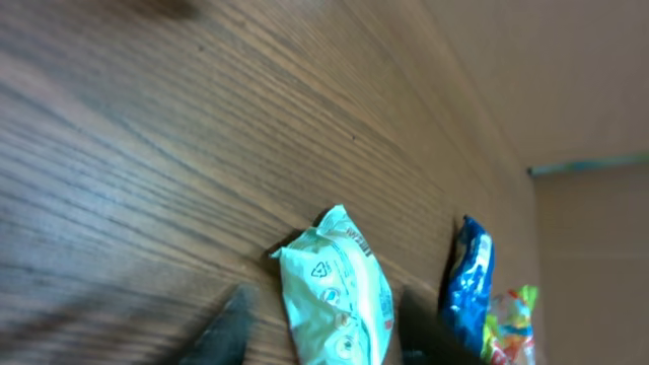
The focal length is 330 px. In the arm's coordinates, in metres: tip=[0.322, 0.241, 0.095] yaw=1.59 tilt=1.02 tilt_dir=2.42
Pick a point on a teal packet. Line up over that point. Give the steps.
Teal packet: at (337, 293)
Spot straight below the gripper: (170, 285)
Error right in the image ≈ 0.080 m
Error up in the image ≈ -0.006 m
Image right, in the arm's axes = (cos(yaw), sin(yaw)) = (cos(1.59), sin(1.59)) = (-0.019, 1.000)
Image up, in the arm's axes = (-sin(yaw), cos(yaw)) = (-1.000, -0.019)
Move = error right × image right + error up × image up = 0.080 × (-0.019, 1.000) + (-0.006) × (-1.000, -0.019) = (0.004, 0.080) m
New position = tip + move = (0.322, 0.241) + (0.004, 0.080) = (0.326, 0.321) m
Distance to move = √(0.004² + 0.080²) = 0.080 m
Lined up before the move (within 0.02 m)? 0.080 ≥ 0.02, so no
